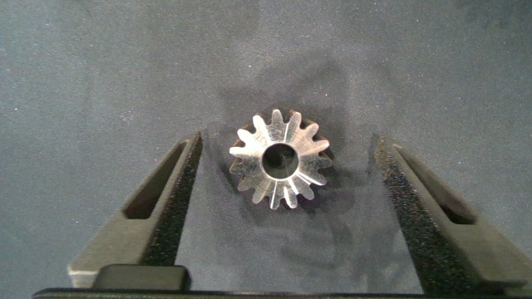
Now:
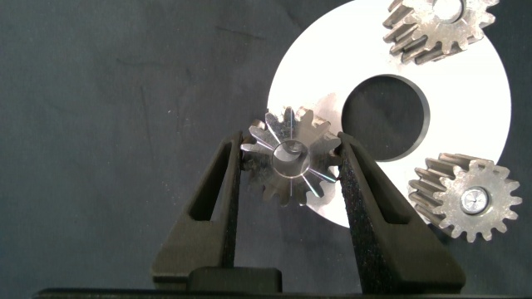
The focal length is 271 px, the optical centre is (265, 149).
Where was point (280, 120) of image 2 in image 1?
moved
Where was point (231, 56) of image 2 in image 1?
out of view
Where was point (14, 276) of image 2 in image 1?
out of view
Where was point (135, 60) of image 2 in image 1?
out of view
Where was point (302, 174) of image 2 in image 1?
moved
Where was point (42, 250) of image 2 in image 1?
out of view
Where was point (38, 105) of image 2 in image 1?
out of view
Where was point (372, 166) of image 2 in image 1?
on the gripper
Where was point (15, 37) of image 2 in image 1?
out of view
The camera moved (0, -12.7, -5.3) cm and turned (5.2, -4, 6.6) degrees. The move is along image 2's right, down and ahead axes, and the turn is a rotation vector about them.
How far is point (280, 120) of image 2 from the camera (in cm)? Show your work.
In image 1: it moved, so can't triangulate
Depth by eye ≈ 11.7 cm
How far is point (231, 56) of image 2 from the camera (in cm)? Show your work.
In image 1: out of view, so can't triangulate
Depth by eye ≈ 16.5 cm
